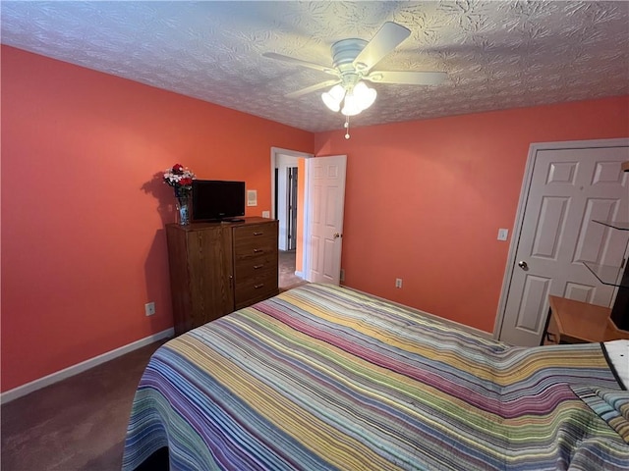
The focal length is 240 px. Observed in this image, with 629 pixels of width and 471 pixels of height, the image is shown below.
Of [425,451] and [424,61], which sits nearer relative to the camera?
[425,451]

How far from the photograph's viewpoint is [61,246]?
1.84 metres

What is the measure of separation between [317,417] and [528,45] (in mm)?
2125

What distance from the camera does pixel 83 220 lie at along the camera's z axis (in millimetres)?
1918

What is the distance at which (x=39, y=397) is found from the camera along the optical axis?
178 cm

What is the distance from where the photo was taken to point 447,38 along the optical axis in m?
1.32

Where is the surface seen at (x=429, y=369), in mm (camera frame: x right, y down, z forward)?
(541, 628, 1143)

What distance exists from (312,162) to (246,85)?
184cm

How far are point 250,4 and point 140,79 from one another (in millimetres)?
1500

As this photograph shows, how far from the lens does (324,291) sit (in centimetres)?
199

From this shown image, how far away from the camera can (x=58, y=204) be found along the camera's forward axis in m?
1.80

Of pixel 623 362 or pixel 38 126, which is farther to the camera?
pixel 38 126

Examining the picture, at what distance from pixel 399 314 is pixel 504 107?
89.1 inches

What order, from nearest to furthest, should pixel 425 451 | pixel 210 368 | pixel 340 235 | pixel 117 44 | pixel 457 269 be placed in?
pixel 425 451, pixel 210 368, pixel 117 44, pixel 457 269, pixel 340 235

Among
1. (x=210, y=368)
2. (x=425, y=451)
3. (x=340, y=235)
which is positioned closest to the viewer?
(x=425, y=451)

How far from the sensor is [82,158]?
1863 millimetres

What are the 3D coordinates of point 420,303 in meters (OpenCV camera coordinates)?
(1.34, 0.87, 3.10)

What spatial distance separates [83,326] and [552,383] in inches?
119

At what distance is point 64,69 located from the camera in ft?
5.66

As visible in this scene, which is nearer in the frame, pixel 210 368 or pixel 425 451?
pixel 425 451

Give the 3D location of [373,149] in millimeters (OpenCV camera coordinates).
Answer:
(793, -1147, 3254)

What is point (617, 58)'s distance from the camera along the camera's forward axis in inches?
56.0

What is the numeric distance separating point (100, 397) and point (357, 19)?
2943mm
